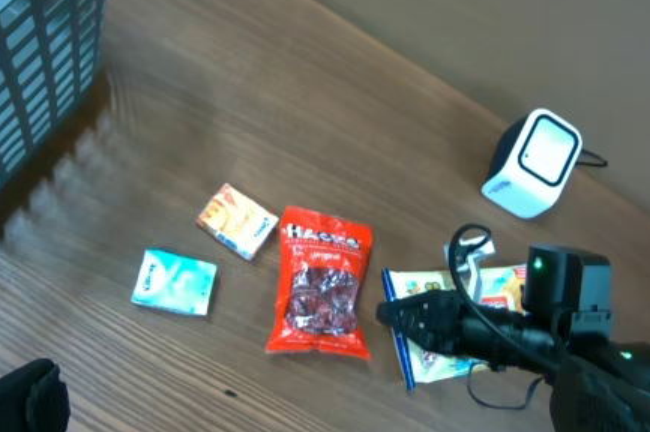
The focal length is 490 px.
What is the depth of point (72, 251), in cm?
49.0
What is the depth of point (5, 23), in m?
0.280
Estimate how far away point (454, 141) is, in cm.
69.3
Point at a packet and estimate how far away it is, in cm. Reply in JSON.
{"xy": [325, 242], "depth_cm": 55.0}
